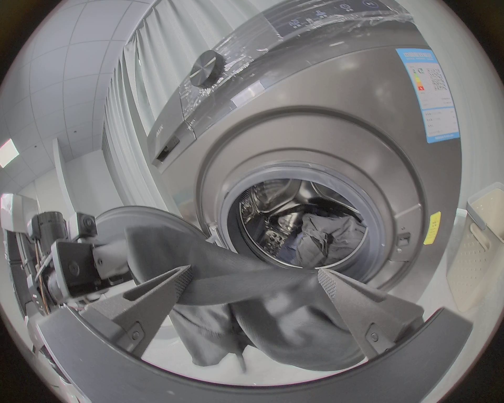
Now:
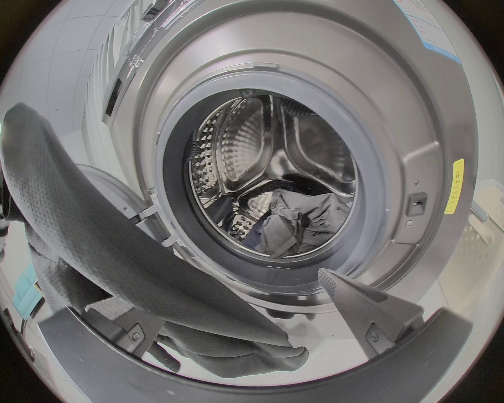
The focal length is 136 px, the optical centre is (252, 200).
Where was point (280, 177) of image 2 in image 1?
[307, 200]
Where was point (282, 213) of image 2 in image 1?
[311, 233]
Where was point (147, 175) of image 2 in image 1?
[207, 213]
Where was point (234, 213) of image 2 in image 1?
[266, 230]
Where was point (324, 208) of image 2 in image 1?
[344, 228]
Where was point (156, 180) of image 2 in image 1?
[220, 220]
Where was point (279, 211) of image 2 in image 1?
[309, 232]
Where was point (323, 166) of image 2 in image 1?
hidden
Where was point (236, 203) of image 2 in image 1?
[267, 221]
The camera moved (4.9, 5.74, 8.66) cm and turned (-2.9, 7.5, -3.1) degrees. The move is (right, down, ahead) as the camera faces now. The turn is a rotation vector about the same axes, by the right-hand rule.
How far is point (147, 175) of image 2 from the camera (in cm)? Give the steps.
In image 1: (207, 213)
Lens distortion: too large to triangulate
Depth ≈ 22.0 cm
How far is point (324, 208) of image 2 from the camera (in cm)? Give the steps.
In image 1: (344, 228)
Lens distortion: too large to triangulate
Depth ≈ 28.5 cm
